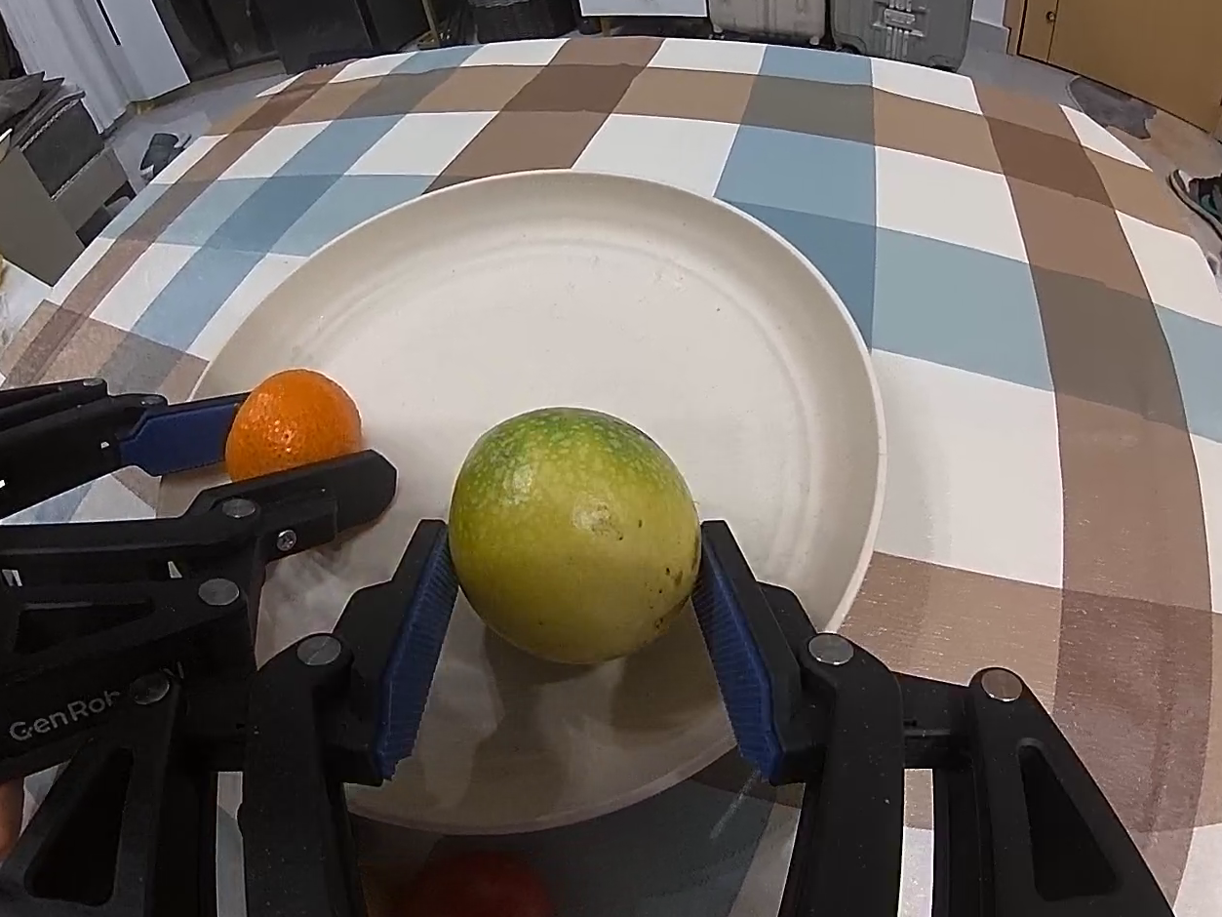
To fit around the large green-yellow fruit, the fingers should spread five centimetres.
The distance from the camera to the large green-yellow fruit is ten centimetres.
